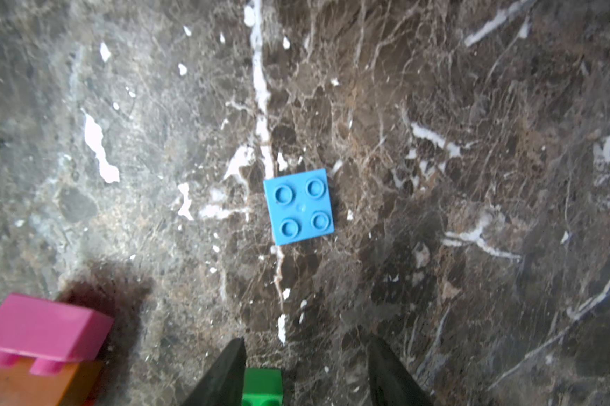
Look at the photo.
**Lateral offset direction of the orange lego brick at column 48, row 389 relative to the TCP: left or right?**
It's left for the orange lego brick at column 48, row 389.

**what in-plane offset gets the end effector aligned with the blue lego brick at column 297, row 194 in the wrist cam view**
Correction is 0.4 centimeters to the left and 4.4 centimeters up.

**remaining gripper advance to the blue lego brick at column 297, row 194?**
Estimated 4.8 centimeters.

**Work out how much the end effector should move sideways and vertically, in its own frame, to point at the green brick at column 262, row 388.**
The sideways and vertical offset from the gripper's axis to the green brick at column 262, row 388 is 2.4 centimeters to the left and 5.9 centimeters down.

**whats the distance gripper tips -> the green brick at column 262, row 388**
The gap is 6.7 centimeters.

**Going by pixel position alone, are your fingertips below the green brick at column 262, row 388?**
No.

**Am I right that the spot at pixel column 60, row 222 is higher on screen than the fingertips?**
Yes.

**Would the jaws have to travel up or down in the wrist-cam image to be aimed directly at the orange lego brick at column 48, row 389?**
Go down.

